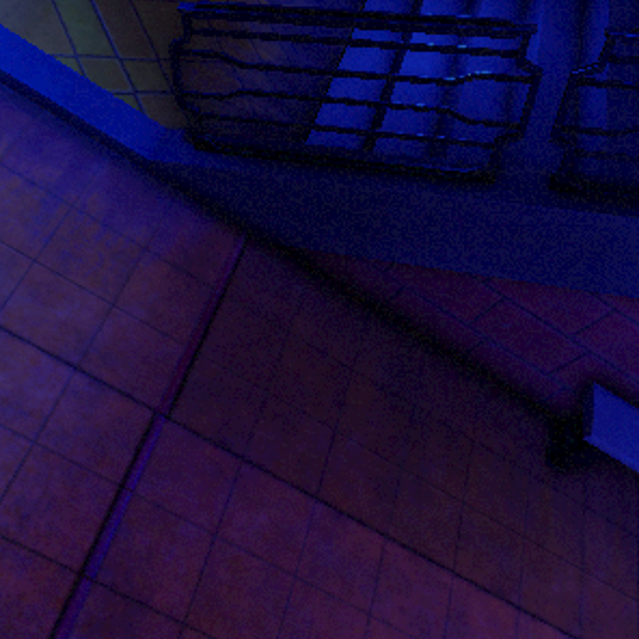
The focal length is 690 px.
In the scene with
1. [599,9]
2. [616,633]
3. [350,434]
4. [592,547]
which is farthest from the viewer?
[599,9]

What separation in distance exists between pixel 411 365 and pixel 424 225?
4.66 feet

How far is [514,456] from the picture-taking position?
7.07m

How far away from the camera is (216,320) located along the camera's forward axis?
6003 mm

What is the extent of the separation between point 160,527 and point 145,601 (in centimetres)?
54

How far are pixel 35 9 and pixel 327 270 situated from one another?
12.3 feet

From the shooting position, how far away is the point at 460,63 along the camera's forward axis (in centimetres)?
880

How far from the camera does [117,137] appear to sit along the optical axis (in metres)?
6.35

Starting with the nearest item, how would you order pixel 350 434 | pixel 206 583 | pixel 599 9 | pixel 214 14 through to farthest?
1. pixel 206 583
2. pixel 214 14
3. pixel 350 434
4. pixel 599 9

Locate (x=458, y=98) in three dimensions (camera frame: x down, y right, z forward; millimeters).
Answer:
(-2273, 1386, 8056)

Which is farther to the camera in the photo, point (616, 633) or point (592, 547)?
point (592, 547)

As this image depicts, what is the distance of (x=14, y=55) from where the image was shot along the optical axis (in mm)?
6208

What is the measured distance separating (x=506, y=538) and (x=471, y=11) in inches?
264

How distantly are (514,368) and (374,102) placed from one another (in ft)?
10.1

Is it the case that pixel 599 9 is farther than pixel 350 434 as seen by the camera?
Yes

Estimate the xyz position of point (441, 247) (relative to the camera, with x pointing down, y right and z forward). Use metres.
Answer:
(-0.58, 1.01, 6.44)

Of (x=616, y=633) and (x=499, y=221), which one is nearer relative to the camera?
(x=499, y=221)

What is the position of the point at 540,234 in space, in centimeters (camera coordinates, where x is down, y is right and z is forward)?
(-64, 174, 614)

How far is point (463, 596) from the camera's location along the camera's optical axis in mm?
5835

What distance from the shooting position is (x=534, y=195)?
6.06 meters

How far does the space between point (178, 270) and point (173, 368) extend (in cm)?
99

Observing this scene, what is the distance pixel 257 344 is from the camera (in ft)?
20.0

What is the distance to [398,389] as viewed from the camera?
6715 mm
